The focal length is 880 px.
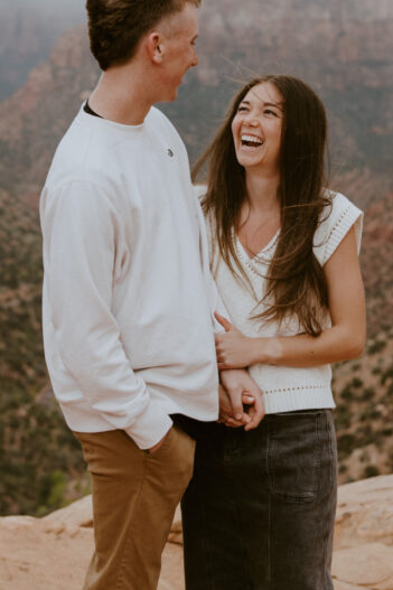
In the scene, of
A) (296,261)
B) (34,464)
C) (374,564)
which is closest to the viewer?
(296,261)

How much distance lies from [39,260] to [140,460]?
50994mm

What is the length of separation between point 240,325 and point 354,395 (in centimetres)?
2359

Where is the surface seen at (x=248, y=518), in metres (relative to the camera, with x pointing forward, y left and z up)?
(3.15, -0.19, -0.81)

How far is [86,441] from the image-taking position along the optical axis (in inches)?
111

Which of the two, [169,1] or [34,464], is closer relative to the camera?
[169,1]

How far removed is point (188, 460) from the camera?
2934 mm

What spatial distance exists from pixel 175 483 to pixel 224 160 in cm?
127

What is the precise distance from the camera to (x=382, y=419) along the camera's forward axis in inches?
920

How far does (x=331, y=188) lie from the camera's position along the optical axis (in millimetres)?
3406

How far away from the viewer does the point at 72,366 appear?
2672mm

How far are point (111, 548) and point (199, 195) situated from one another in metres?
1.41

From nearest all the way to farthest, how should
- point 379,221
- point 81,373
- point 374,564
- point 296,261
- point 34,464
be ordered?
point 81,373, point 296,261, point 374,564, point 34,464, point 379,221

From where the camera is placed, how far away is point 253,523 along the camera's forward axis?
10.3ft

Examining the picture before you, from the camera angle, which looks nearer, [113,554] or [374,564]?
[113,554]

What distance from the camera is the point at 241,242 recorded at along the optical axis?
10.9 ft

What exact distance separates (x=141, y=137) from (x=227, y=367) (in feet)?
2.79

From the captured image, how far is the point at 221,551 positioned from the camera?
3290 mm

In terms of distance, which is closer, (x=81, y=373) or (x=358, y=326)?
(x=81, y=373)

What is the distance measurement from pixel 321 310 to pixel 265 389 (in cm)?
38

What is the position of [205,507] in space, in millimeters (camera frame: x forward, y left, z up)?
(3257, -33, -792)

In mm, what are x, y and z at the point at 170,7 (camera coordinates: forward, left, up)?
(2805, 82, 915)

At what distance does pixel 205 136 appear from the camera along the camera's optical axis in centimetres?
7287
